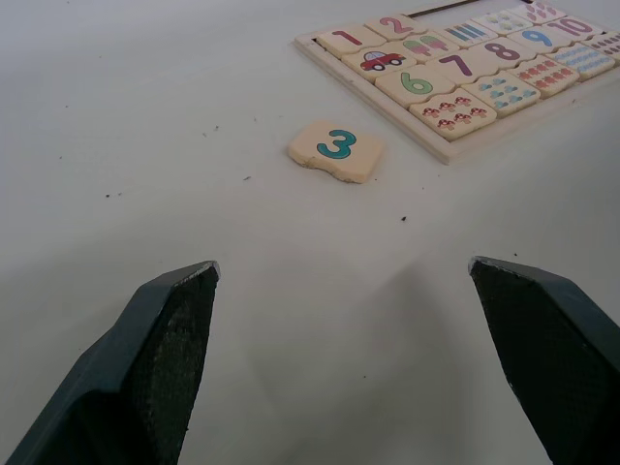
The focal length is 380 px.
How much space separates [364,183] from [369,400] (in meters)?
0.08

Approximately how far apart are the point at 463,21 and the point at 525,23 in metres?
0.04

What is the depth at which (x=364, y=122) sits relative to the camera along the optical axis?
0.594 ft

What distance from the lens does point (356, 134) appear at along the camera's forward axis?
0.17 metres

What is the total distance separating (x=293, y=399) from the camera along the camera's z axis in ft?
0.33

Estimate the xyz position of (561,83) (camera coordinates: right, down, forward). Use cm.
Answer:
(13.9, -8.2, 20.9)

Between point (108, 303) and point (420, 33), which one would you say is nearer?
point (108, 303)

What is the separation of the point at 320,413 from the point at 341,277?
0.140ft

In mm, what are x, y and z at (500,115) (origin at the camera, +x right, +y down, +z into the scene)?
(94, -58, 188)

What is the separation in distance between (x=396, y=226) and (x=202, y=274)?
78 mm

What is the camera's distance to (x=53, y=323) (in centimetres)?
11.0

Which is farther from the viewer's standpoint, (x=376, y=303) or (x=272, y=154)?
(x=272, y=154)

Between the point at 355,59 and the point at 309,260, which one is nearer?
the point at 309,260

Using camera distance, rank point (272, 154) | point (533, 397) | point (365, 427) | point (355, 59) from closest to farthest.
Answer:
1. point (533, 397)
2. point (365, 427)
3. point (272, 154)
4. point (355, 59)

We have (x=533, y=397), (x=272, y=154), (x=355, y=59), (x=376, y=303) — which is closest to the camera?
(x=533, y=397)

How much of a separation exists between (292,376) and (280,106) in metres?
0.13

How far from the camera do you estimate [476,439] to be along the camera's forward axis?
0.10 m

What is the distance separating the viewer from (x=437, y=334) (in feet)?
0.38

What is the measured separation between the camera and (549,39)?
242mm

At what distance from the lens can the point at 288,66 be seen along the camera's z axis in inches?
8.24

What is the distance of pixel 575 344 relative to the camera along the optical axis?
63 millimetres

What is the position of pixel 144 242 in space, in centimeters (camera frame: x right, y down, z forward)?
(-5.7, 0.4, 13.0)
